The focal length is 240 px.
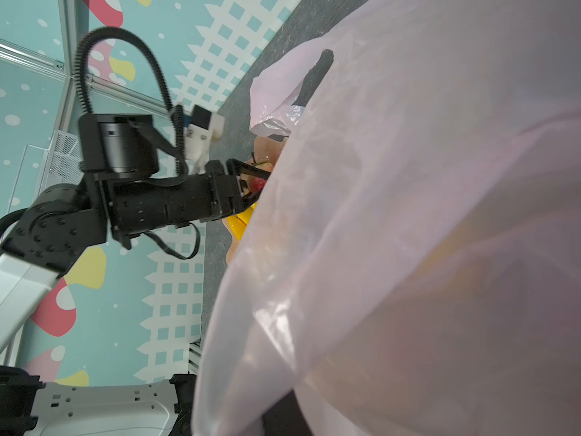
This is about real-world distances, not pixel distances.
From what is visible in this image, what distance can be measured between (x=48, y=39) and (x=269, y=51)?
583 mm

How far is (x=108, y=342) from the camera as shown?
1.987 feet

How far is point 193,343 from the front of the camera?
0.75 meters

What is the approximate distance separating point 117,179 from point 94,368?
24.31 inches

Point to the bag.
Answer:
(410, 226)

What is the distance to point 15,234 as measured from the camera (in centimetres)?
19.7

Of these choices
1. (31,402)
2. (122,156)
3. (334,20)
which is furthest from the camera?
(334,20)

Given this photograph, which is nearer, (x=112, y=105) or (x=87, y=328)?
(x=87, y=328)

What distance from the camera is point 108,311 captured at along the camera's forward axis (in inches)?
24.29

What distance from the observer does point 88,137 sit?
21.1 centimetres

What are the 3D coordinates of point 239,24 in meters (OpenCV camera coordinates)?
(-0.129, -0.447, 0.577)

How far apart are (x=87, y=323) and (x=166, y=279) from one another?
0.701 feet

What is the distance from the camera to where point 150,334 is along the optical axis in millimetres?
674

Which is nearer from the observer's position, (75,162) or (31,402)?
(31,402)

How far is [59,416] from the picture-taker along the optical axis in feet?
0.92

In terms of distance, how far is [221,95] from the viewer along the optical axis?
0.79 metres

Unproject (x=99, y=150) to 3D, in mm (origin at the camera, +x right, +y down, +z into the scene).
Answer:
(-188, -61, 217)

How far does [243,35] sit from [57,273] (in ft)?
2.08
